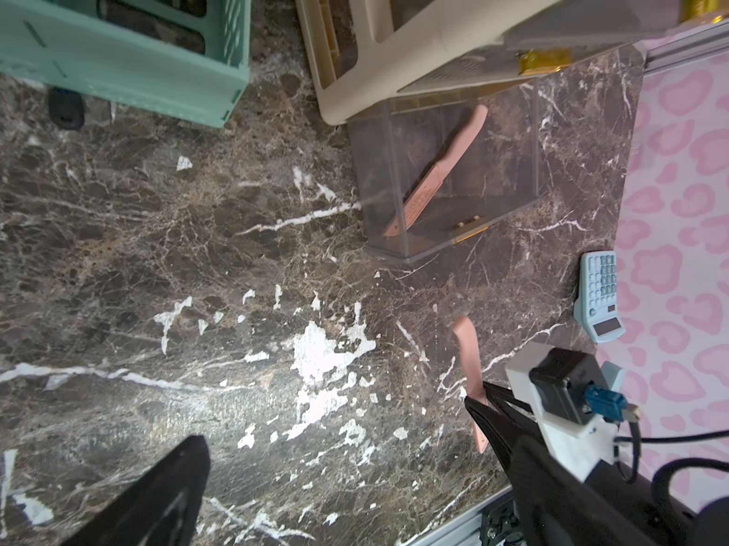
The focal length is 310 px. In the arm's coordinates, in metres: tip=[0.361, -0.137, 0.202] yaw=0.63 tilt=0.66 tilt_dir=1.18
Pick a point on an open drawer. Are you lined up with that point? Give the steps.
Open drawer: pixel (520, 144)
Going straight down, the gripper lands at: (229, 315)
Gap right in the picture ≈ 0.369 m
Gap up in the picture ≈ 0.165 m
Picture right, in the arm's axes = (cos(yaw), sin(yaw)) = (cos(0.63), sin(0.63)) = (0.808, 0.589)
Picture up, in the arm's axes = (-sin(yaw), cos(yaw)) = (-0.589, 0.808)
Move = gap right × picture right + gap up × picture up = 0.369 × (0.808, 0.589) + 0.165 × (-0.589, 0.808) = (0.201, 0.351) m
Target = tip + move = (0.361, -0.137) + (0.201, 0.351) = (0.562, 0.214) m
Length of the move = √(0.201² + 0.351²) = 0.404 m
Lined up (within 0.02 m)? 0.404 ≥ 0.02, so no
